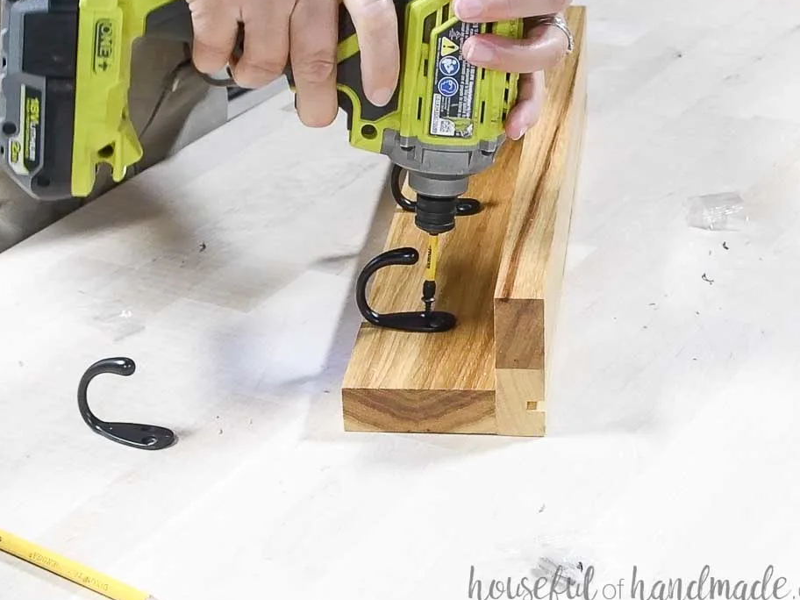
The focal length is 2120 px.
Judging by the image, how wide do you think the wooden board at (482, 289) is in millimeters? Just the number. 101
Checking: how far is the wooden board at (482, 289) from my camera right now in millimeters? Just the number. 1222
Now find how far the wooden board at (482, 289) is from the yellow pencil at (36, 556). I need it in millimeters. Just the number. 322
